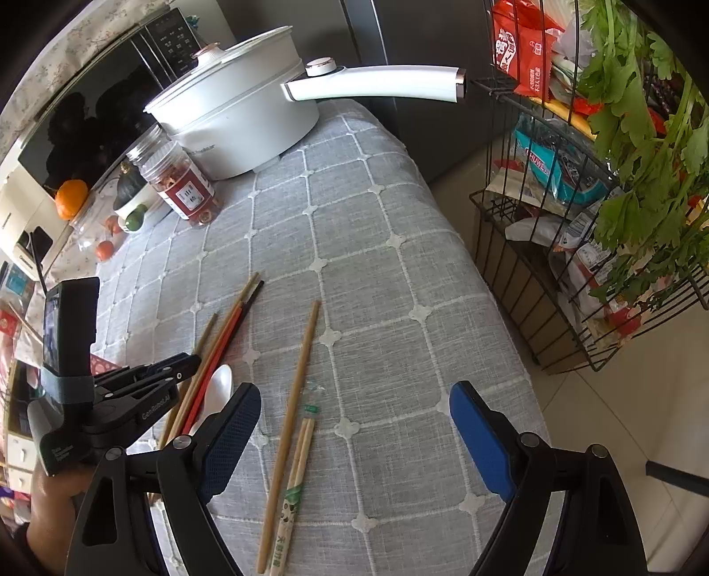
Along the viewing direction, how far away is the jar at (186, 186) in centimetres? A rough figure will do. Return JSON.
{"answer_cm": 25}
Give me the depth of the white pot at (239, 120). In centimetres, please. A rough figure will do. Return JSON.
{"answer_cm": 25}
For the spot at (349, 126) and the spot at (529, 411), whose distance to the camera is larger? Return JSON.
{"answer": "spot at (349, 126)"}
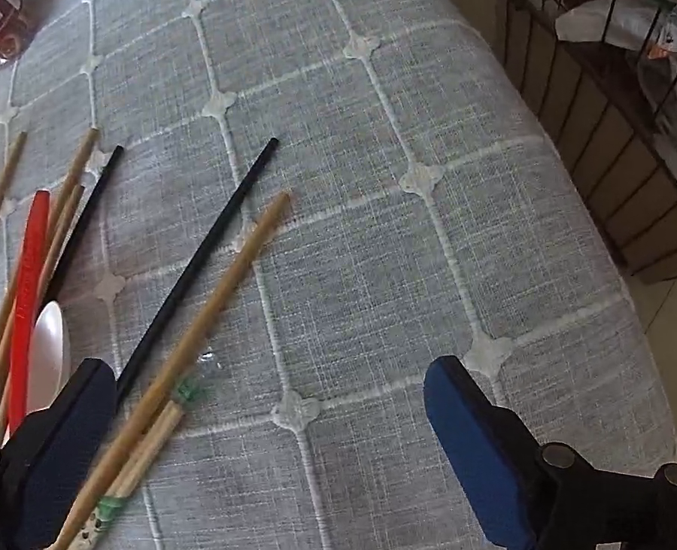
Along the viewing direction, how far away is the spot at (161, 311) in centimetres? A rough figure will do. Return JSON.
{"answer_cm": 18}
Give me the depth of the white spoon at (47, 350). In centimetres, please. A rough figure will do. Return JSON.
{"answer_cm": 17}
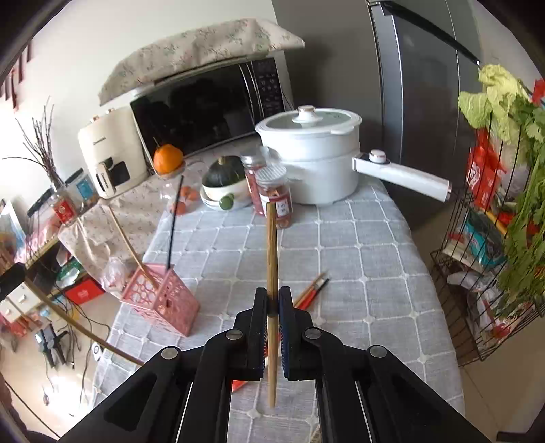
Along the viewing direction, how far away is the spot at (286, 388) in centimetres? A rough figure will do. Return JSON.
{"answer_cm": 21}
Give me the depth of the spot at (228, 357). In centimetres, please. A rough figure will do. Return JSON.
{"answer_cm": 7}
